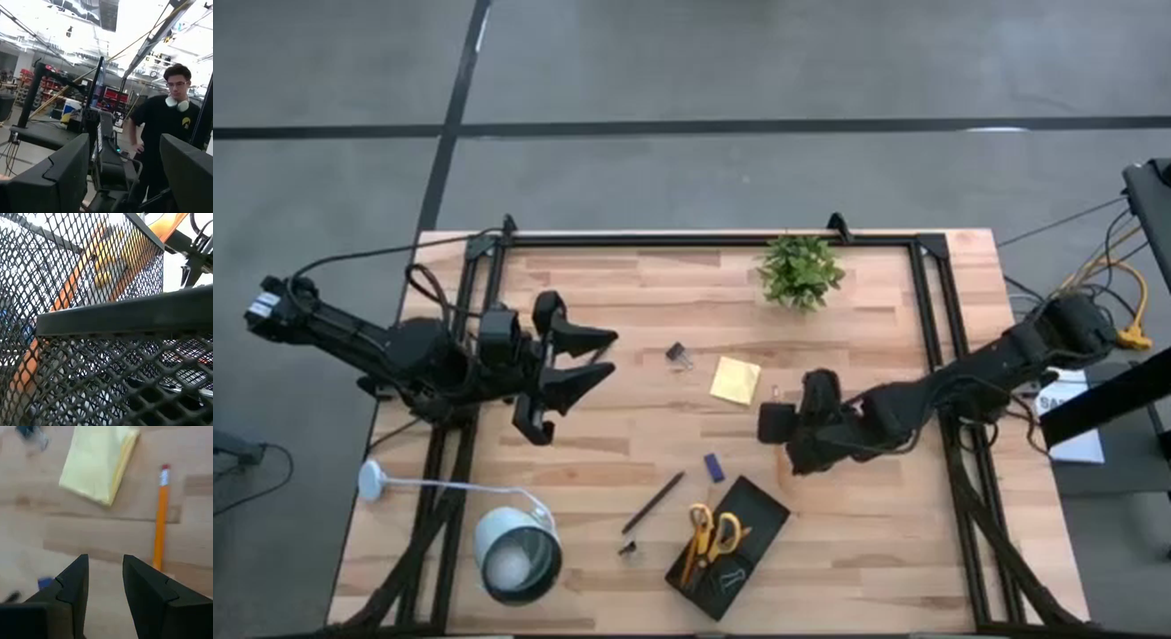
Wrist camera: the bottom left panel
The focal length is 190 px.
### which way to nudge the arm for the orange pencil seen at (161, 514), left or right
right

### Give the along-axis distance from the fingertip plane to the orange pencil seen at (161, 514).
7.0 centimetres

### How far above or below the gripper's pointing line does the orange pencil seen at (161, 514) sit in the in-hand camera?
up by 0.9 centimetres

